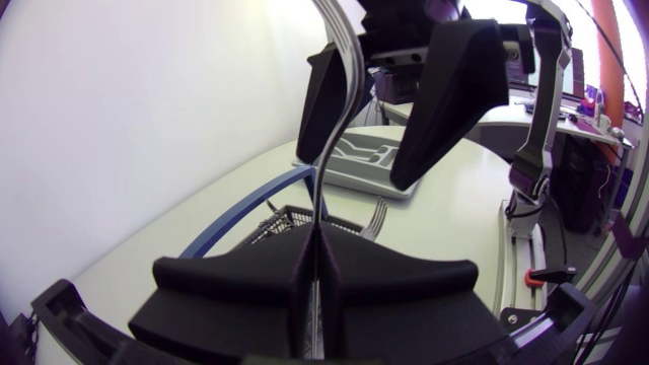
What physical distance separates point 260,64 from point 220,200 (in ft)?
1.97

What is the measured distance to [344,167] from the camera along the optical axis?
0.68 meters

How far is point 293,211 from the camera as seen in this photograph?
37.8 centimetres

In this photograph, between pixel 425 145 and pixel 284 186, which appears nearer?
pixel 425 145

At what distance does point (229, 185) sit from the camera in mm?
762

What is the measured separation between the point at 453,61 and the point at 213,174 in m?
0.87

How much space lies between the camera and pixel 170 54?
0.60 m

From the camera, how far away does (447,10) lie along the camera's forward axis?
4.20 inches

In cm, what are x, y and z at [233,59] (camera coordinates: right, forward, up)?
(-32.2, 80.3, 42.1)

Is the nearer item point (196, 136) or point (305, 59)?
point (196, 136)

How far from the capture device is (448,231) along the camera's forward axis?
39.8 cm

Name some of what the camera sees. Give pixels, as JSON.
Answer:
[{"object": "fork", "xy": [356, 93]}]

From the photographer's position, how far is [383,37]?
0.12 meters

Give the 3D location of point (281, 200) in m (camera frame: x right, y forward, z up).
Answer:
(-0.092, 0.621, -0.095)

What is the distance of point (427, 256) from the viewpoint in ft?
1.19

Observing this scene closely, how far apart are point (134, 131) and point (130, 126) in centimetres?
2.2

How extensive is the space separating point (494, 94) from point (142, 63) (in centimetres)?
82.5

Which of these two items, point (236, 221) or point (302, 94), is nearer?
point (236, 221)
